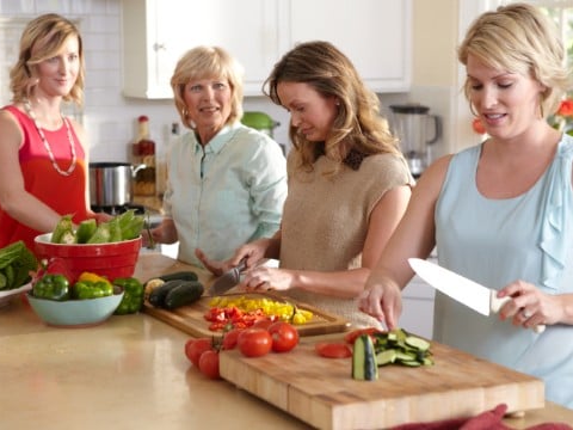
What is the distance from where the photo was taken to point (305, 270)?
3.11 meters

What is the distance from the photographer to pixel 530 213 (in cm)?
248

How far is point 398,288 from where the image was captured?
8.43 ft

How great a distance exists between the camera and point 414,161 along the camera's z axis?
5.61 m

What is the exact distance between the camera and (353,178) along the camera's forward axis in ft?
9.96

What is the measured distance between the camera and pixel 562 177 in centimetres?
245

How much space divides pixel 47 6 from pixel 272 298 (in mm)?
2850

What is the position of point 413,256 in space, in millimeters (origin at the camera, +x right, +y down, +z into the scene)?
(289, 94, 2667)

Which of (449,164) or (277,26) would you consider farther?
(277,26)

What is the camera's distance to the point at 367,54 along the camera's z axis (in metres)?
5.72

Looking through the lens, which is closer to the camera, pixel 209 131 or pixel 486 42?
pixel 486 42

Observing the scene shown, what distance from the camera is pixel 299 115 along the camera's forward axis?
306cm

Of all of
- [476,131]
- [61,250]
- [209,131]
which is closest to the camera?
[61,250]

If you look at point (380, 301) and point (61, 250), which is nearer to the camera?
point (380, 301)

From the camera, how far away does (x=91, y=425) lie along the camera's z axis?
2.07m

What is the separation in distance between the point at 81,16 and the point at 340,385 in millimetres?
3726

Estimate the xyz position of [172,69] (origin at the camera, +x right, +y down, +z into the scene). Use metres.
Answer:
(-0.51, -0.65, 5.25)

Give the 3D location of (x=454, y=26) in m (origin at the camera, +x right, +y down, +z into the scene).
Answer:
(0.77, -0.87, 5.43)

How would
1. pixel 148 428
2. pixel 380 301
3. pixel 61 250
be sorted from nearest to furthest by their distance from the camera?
1. pixel 148 428
2. pixel 380 301
3. pixel 61 250

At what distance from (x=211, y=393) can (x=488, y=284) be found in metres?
0.67

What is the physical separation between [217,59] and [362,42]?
7.20ft

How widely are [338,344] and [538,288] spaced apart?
47 centimetres

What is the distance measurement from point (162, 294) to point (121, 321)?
0.12 meters
